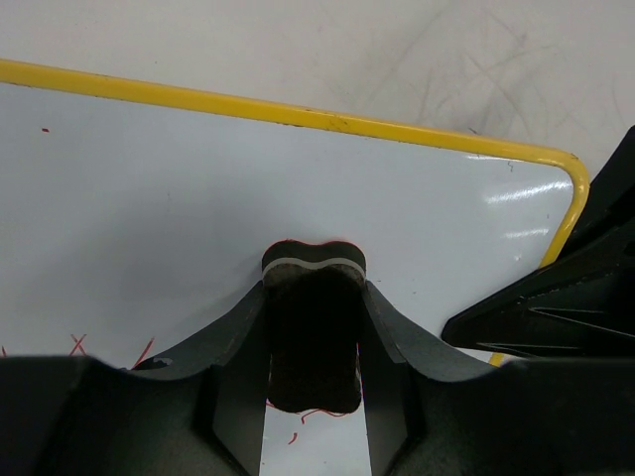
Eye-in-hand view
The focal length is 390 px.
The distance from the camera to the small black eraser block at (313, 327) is 5 in.
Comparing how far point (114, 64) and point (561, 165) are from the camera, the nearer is point (561, 165).
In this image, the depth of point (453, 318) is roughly 7 in.
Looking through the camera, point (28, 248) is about 5 in away.
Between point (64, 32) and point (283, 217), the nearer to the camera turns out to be point (283, 217).
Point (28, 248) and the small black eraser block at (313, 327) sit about 4 in from each other.
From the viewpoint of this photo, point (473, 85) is 12 in away.
